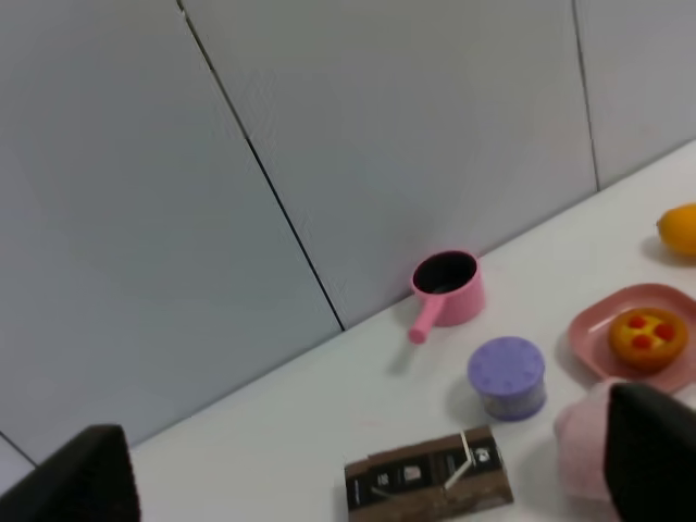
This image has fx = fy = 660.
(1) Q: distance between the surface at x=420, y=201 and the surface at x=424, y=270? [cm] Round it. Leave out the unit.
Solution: 9
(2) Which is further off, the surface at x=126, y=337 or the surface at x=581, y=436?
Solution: surface at x=126, y=337
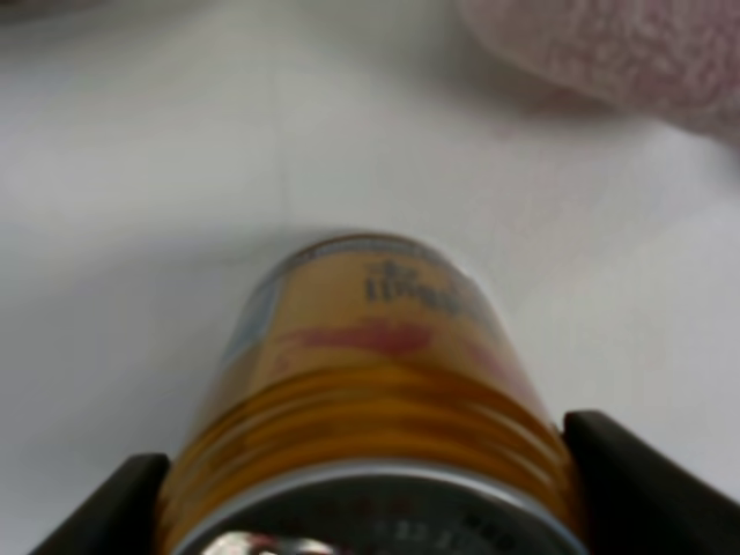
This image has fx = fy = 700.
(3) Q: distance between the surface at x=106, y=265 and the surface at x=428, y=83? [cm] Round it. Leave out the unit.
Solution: 9
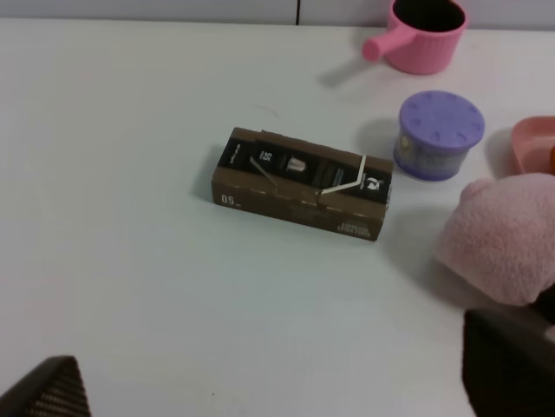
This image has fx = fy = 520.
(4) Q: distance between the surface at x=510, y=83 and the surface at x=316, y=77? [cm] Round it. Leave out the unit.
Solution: 24
